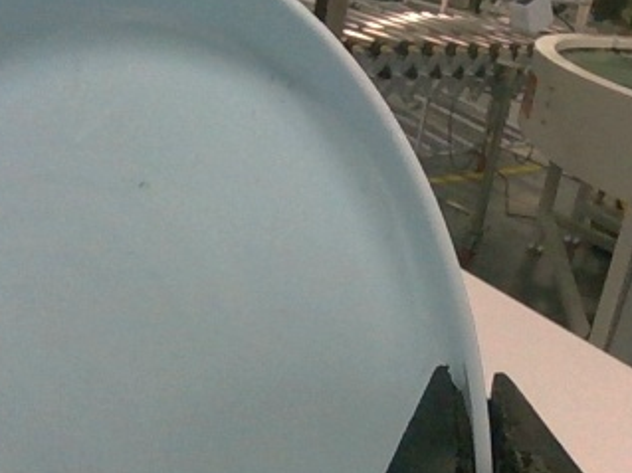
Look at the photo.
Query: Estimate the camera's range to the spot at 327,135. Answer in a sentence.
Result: I'd estimate 117 millimetres.
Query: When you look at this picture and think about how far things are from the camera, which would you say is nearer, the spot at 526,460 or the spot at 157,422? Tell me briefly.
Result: the spot at 526,460
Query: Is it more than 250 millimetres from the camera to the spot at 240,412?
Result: No.
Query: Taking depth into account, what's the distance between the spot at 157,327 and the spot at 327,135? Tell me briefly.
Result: Estimated: 42 millimetres.
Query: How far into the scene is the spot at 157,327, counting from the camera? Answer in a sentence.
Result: I'd say 130 millimetres.
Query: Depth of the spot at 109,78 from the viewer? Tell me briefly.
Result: 142 millimetres.
